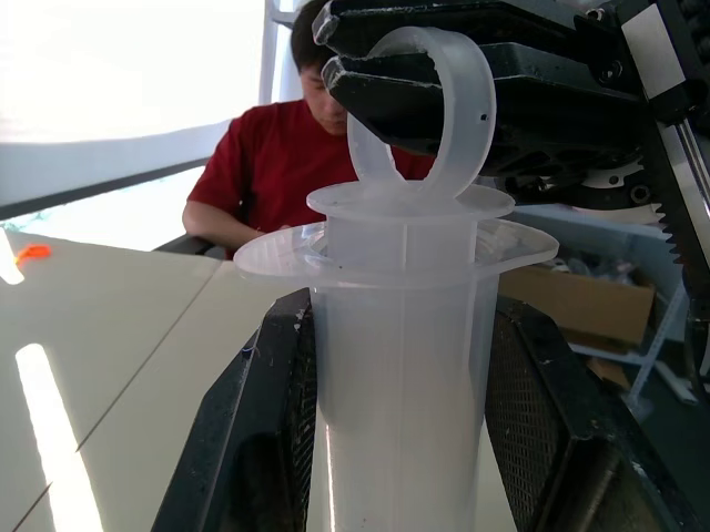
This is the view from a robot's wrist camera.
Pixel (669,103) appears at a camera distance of 3.8 inches.
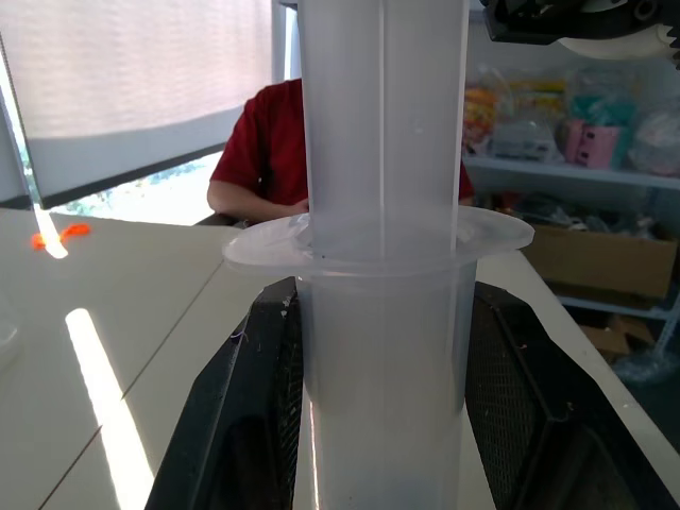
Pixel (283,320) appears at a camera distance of 3.1 inches.
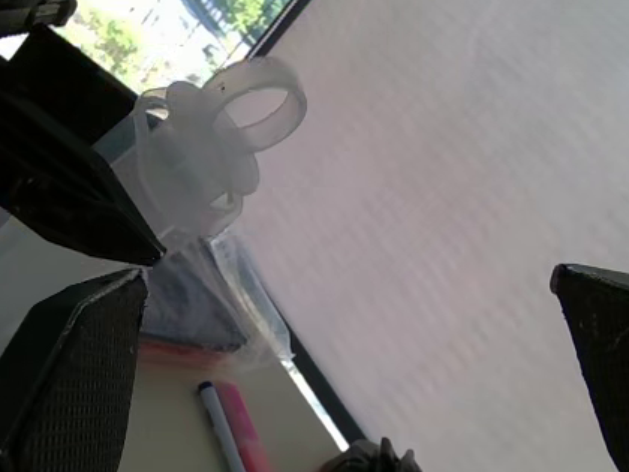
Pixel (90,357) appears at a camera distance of 3.0 inches.
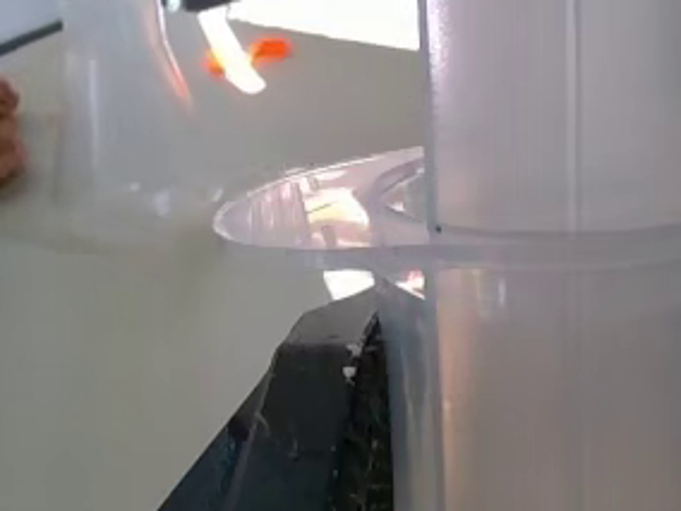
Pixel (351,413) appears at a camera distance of 3.0 inches.
